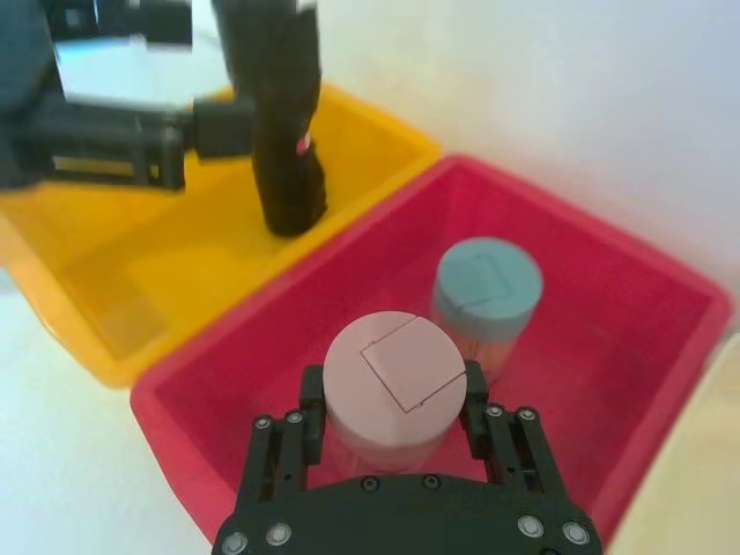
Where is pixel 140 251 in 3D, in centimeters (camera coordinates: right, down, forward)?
(-17.5, -2.0, 34.2)

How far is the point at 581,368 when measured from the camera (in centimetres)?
27.7

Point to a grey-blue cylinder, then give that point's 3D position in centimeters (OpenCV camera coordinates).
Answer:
(489, 285), at (5.6, 0.4, 21.5)

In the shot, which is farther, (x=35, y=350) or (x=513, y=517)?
(x=35, y=350)

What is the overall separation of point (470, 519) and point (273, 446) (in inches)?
2.53

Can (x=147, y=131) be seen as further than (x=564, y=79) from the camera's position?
No

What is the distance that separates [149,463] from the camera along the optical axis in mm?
251

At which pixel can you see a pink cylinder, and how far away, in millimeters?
(394, 375), 149 millimeters

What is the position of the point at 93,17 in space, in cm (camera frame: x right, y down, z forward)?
(-10.9, -10.2, 17.6)

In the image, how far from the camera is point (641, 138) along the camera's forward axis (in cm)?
28.2

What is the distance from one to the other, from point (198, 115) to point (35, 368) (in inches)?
9.40

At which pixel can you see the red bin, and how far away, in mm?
(648, 348), 274 mm

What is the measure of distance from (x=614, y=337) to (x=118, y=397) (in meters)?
0.309

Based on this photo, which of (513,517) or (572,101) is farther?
(572,101)

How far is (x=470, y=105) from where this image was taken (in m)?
0.351

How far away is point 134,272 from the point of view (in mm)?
331

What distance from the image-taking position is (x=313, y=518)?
0.095 meters

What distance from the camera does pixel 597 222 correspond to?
0.874 feet

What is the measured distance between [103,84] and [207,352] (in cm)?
40.6

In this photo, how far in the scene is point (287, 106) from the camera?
25.8 cm
